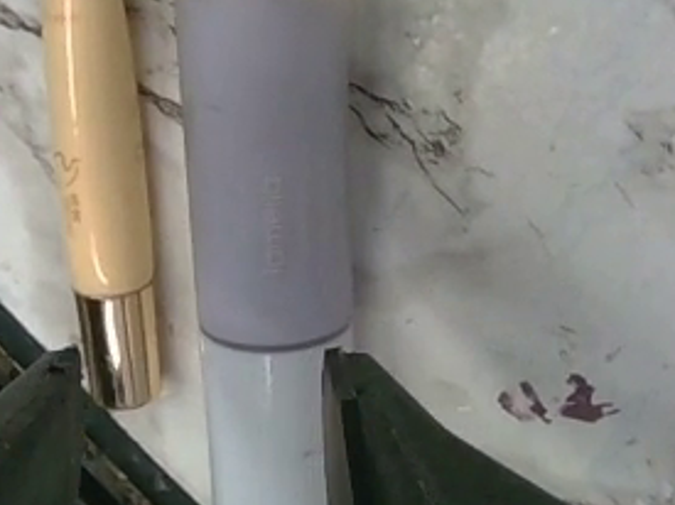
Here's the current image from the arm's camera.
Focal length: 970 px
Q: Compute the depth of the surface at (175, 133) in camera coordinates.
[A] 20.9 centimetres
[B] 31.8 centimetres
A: [A] 20.9 centimetres
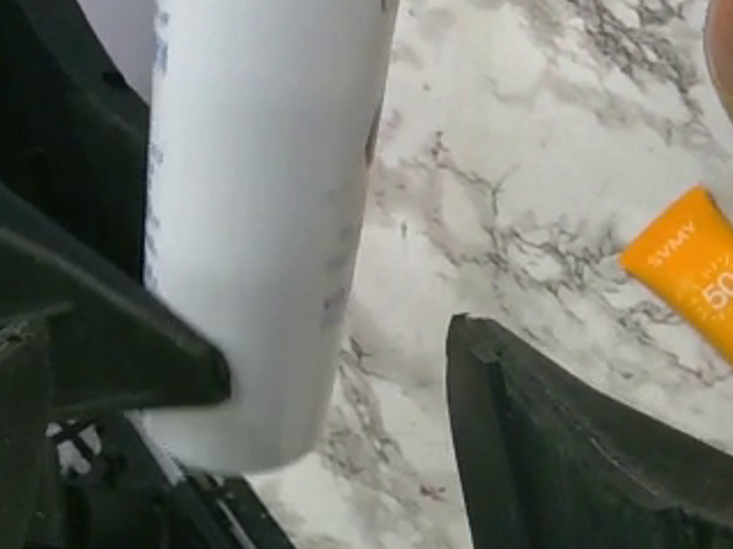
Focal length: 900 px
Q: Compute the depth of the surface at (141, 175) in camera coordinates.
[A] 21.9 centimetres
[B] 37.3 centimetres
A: [A] 21.9 centimetres
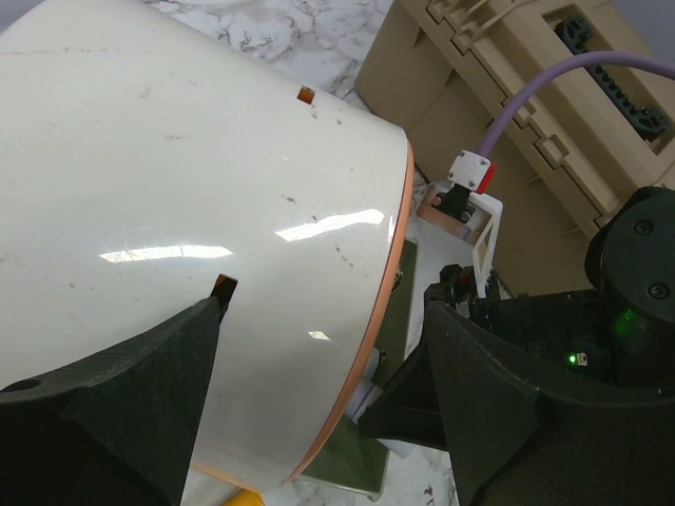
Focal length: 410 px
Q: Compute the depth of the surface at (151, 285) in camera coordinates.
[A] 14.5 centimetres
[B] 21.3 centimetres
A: [A] 14.5 centimetres
